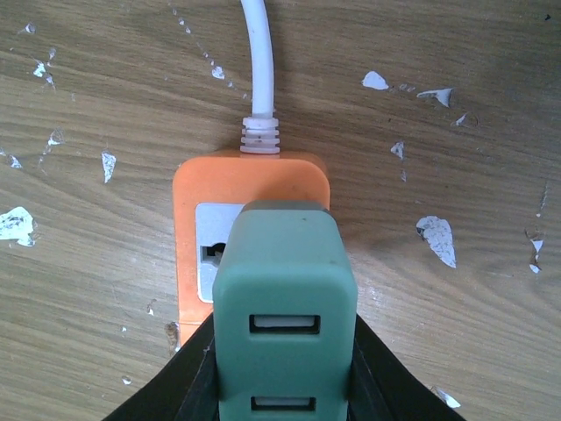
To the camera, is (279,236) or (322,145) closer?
(279,236)

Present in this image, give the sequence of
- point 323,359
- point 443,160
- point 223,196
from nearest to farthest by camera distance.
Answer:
point 323,359, point 223,196, point 443,160

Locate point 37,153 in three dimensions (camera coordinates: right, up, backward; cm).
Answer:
(-10.5, 2.5, -14.5)

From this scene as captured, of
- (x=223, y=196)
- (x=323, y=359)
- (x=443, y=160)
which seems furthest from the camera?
(x=443, y=160)

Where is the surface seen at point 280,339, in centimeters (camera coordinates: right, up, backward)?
(0.0, -2.5, -6.6)

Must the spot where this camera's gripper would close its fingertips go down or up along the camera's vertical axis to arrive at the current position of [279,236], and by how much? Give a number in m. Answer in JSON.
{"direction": "up", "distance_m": 0.028}

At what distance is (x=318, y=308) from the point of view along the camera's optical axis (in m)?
0.06

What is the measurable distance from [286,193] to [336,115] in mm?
42

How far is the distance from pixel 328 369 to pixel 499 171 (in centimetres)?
9.9

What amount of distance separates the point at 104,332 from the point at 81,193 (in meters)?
0.07

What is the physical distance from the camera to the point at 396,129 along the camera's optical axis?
0.405 ft

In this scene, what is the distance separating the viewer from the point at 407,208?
12.9cm

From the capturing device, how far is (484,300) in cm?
13.3

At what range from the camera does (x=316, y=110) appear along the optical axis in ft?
0.41

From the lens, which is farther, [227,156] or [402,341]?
[402,341]

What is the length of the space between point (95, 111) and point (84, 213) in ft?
0.14

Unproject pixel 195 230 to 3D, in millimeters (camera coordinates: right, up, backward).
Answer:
(-26, -6, -105)

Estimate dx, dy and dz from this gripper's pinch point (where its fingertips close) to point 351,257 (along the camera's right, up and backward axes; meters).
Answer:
(0.027, 0.015, -0.041)

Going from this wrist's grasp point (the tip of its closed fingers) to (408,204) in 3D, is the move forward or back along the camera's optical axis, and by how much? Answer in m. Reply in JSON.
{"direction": "forward", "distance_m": 0.033}

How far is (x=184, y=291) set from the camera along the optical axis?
4.33 inches

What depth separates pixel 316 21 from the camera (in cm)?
11.9

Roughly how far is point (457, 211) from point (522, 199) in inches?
0.90

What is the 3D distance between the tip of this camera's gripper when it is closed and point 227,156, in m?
0.05

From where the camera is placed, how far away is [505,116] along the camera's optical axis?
0.12 m

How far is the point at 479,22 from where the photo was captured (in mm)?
113

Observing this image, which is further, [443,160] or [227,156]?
[443,160]

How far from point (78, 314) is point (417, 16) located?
0.617ft
